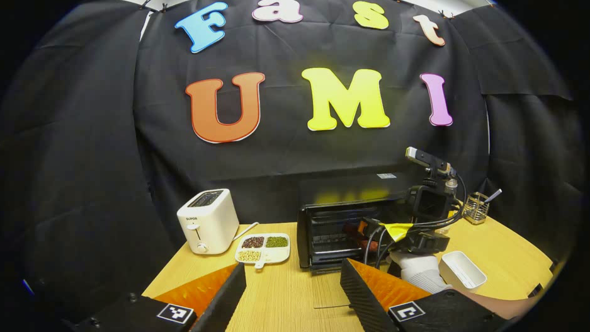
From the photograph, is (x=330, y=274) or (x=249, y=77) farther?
(x=249, y=77)

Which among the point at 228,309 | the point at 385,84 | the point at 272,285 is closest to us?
the point at 228,309

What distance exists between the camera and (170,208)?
70.2 cm

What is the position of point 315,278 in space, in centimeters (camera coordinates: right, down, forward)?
(4.7, 27.9, 37.8)

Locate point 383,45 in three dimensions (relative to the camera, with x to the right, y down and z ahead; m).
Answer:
(0.388, -0.613, 0.672)

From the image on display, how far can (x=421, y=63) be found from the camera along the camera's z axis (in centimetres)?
66.4

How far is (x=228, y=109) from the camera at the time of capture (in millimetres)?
671

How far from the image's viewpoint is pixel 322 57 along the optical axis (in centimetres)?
67.2

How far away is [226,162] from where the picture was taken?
0.69m

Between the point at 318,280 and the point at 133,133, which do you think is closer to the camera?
the point at 318,280

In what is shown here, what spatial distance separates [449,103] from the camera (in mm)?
685

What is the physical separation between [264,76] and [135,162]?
1.999ft

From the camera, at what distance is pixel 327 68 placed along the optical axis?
2.232 ft

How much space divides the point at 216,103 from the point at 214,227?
48.9 cm

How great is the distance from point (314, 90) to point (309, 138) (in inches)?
8.08

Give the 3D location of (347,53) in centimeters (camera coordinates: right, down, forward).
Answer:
(21.2, -52.1, 67.4)

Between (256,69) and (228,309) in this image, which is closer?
(228,309)

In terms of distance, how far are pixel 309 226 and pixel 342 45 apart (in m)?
0.78

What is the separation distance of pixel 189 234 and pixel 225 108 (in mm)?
491

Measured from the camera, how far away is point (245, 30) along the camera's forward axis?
2.059 feet

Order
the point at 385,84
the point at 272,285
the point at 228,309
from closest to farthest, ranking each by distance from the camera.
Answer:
the point at 228,309, the point at 272,285, the point at 385,84

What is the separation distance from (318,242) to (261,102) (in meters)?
0.55

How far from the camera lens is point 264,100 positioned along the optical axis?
2.232ft
